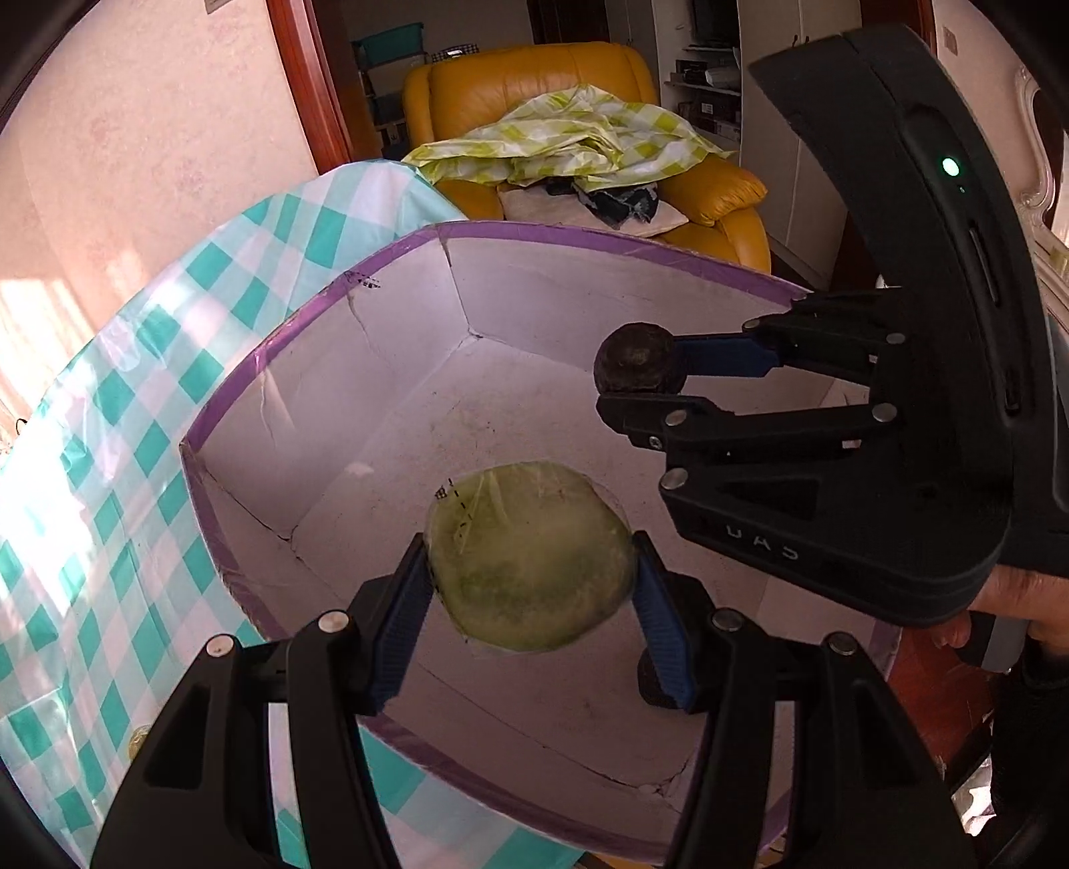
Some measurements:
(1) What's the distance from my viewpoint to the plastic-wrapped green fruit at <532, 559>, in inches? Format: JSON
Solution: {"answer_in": 4.1}
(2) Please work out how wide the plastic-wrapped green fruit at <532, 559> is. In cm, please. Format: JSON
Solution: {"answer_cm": 5.5}
